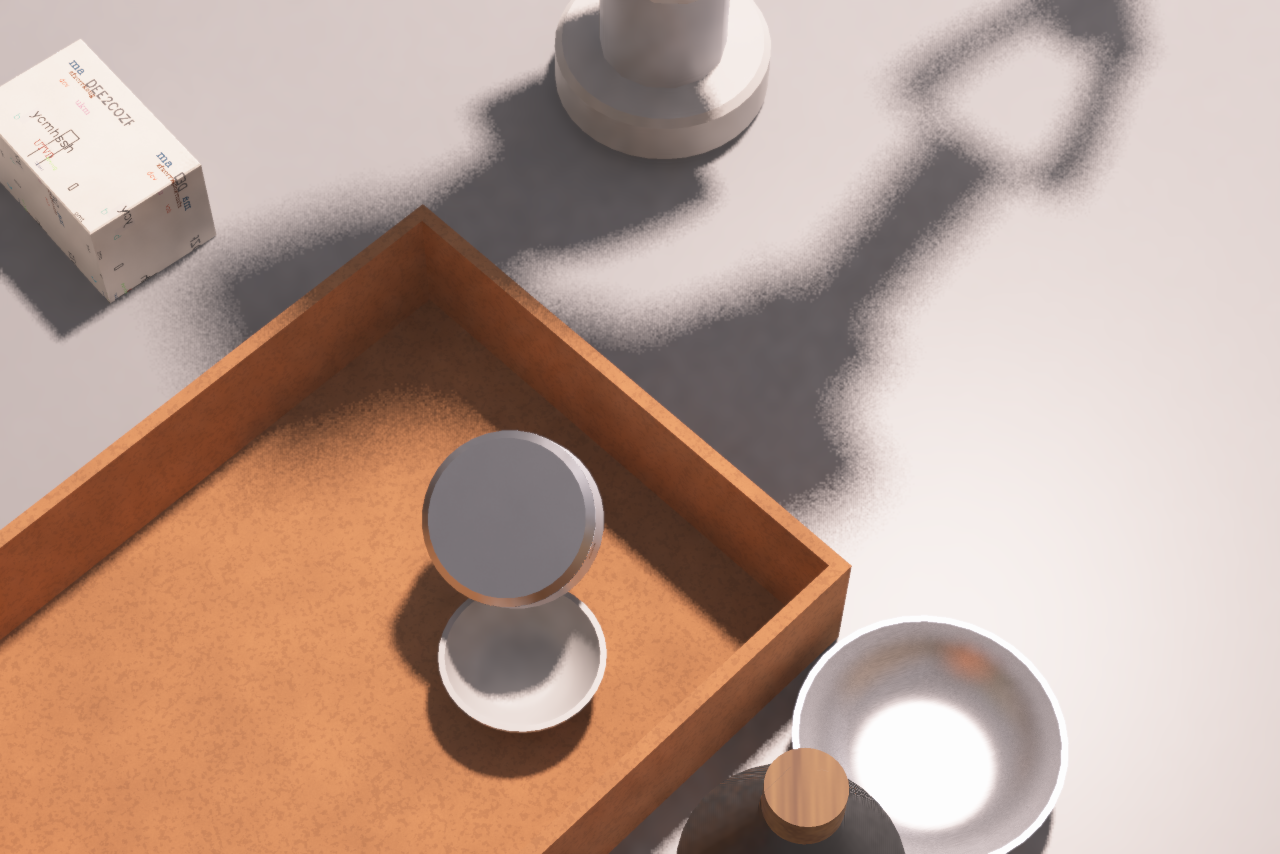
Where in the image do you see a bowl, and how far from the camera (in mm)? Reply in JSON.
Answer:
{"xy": [522, 662], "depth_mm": 1244}

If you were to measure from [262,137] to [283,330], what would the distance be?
7.72 inches

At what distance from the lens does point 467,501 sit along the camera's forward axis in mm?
1209

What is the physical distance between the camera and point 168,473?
127.0 cm

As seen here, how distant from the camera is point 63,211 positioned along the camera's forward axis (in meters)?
1.322

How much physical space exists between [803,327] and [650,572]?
0.173m

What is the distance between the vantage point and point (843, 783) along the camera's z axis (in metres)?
0.884

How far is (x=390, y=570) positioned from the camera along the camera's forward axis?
127.4cm

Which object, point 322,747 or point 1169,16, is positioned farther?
point 1169,16

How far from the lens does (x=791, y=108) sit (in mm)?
1437

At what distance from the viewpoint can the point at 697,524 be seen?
128.4 centimetres

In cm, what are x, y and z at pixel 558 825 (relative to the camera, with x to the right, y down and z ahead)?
(-3.6, 17.8, 112.7)

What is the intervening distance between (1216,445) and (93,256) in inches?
23.60

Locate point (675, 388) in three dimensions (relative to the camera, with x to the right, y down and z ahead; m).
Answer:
(0.019, -0.020, 1.337)

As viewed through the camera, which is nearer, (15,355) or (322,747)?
(322,747)

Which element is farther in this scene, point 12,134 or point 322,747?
point 12,134

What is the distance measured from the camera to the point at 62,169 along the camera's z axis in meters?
1.326

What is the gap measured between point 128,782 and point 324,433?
21.3 cm
